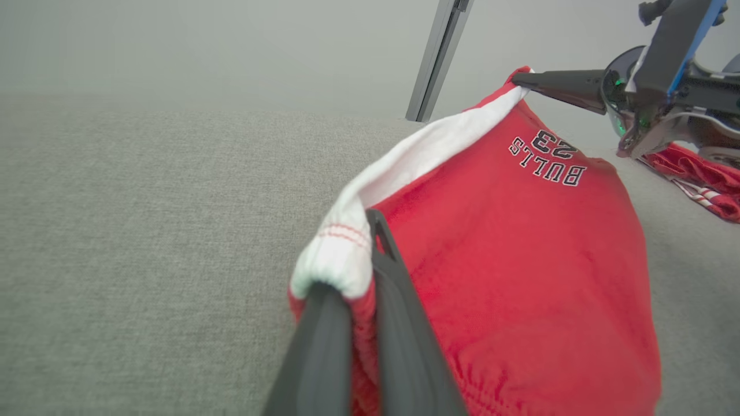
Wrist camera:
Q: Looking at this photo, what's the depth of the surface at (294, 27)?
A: 20.4in
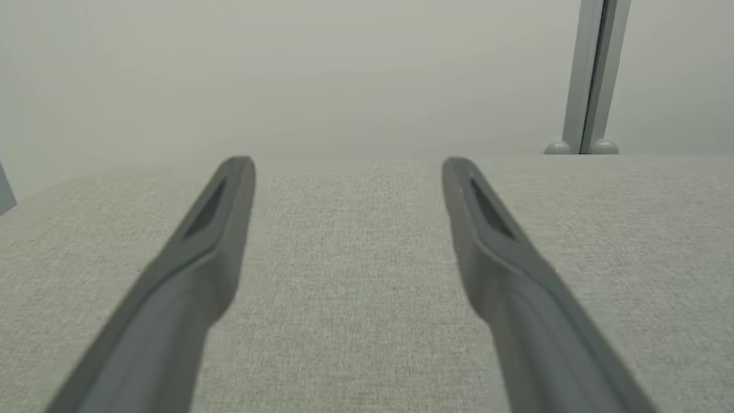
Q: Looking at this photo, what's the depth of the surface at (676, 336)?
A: 10.3in
